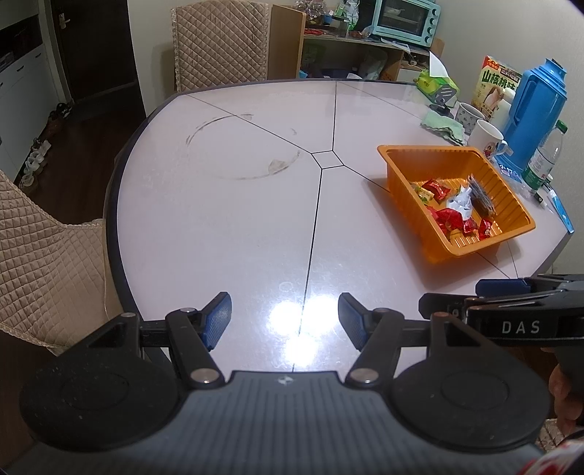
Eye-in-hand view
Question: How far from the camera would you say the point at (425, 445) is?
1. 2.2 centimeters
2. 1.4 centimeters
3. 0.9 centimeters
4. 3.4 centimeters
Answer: 4.

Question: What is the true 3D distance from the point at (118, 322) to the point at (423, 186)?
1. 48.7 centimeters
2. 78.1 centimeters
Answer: 1.

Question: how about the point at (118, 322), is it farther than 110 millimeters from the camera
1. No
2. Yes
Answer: 1.

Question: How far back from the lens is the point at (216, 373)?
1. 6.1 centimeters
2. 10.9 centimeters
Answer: 1.

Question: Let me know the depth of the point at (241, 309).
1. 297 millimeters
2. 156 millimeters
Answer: 1.

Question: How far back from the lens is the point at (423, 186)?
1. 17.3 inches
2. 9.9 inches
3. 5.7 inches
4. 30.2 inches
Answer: 1.

